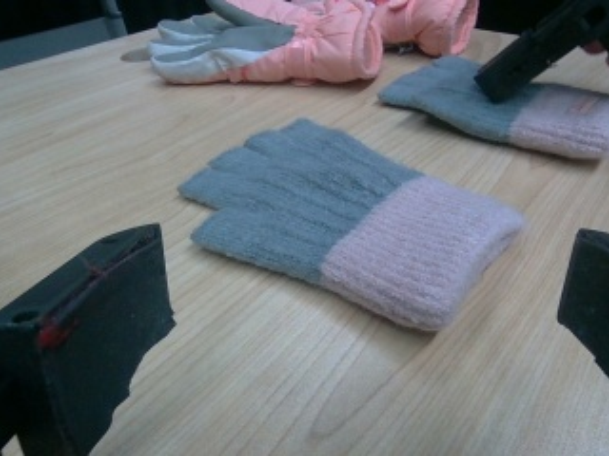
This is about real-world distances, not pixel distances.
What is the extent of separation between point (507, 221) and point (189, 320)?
0.133 m

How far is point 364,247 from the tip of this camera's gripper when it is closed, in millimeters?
53

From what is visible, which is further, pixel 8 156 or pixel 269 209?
pixel 8 156

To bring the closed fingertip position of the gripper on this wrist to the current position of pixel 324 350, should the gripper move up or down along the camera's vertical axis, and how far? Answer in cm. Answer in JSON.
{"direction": "down", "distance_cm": 3.6}

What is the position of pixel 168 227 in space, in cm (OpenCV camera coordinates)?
(-6.7, 0.0, 20.8)

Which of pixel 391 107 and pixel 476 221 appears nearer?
pixel 476 221

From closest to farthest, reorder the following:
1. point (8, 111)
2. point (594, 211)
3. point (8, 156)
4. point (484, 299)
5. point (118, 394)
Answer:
point (118, 394)
point (484, 299)
point (594, 211)
point (8, 156)
point (8, 111)

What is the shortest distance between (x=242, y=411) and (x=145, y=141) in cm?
20.9

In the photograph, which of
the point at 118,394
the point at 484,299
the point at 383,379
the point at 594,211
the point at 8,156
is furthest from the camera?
the point at 8,156

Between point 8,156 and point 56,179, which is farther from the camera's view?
point 8,156

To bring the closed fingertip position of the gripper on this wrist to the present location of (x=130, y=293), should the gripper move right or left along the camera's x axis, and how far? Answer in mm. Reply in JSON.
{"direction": "left", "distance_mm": 49}

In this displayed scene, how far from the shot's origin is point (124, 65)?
412 mm

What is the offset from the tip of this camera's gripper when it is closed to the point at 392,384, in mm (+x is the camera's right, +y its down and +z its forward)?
(14, 44, 22)

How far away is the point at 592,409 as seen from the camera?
0.122 meters

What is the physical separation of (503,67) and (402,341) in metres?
0.195

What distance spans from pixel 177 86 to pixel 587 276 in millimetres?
347

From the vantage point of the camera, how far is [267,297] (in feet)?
0.552

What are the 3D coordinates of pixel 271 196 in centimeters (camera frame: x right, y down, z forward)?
(-1.6, -1.5, 20.5)

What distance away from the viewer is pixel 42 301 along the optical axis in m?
0.065

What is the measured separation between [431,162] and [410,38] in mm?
184

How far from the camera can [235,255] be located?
0.590 feet

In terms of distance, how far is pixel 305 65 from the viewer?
0.318m

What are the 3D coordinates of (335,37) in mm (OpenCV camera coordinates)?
(24, -142, 305)

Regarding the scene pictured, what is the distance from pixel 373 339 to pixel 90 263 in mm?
103

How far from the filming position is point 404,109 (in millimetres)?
294

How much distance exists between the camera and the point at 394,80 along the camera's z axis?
0.315m

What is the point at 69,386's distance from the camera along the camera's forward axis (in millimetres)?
65
